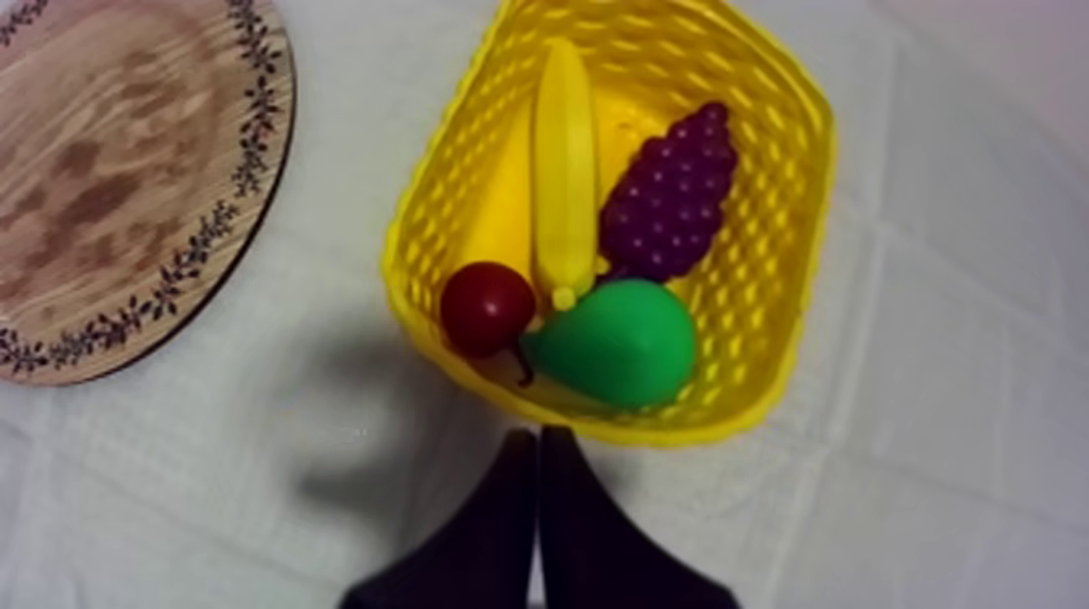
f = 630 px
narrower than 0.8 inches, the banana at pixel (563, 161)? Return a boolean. False
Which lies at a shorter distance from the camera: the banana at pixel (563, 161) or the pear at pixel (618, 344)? The pear, it seems.
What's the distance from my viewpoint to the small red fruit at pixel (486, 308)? It's about 11.2 inches away.
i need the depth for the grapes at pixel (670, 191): Its depth is about 12.7 inches.
